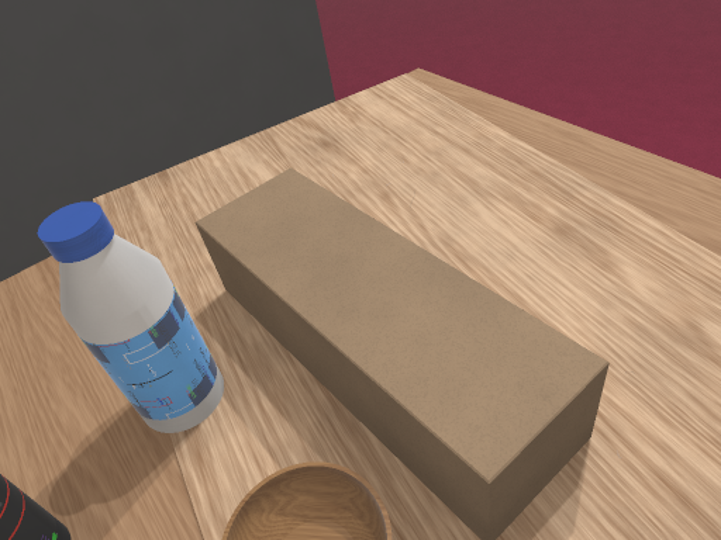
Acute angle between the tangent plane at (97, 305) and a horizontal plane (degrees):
64
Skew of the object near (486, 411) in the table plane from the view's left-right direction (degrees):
50
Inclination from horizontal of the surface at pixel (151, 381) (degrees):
90
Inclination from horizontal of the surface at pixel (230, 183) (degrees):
0
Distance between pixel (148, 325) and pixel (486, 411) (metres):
0.172
